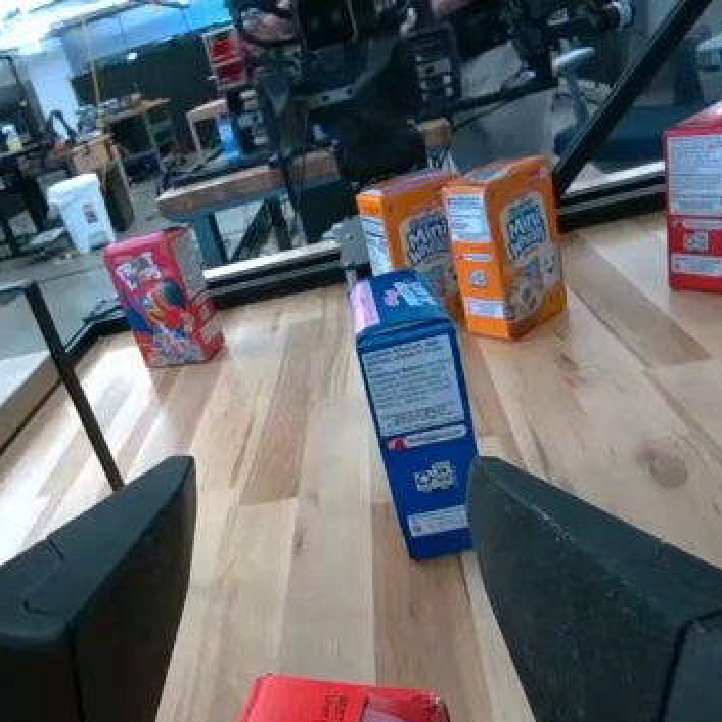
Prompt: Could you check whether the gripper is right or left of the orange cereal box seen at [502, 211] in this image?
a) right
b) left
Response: b) left

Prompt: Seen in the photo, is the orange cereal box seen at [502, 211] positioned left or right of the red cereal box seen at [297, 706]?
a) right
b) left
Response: a) right

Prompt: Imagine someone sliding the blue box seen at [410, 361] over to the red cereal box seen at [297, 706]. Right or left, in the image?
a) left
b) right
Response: a) left

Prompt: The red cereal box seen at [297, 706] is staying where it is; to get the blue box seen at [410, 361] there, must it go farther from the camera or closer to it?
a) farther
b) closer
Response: b) closer

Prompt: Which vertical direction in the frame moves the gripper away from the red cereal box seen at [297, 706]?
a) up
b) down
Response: a) up

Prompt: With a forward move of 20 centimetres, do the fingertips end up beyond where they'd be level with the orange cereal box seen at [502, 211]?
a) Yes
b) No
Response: b) No

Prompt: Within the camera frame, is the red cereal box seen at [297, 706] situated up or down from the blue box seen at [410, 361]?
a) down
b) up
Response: a) down

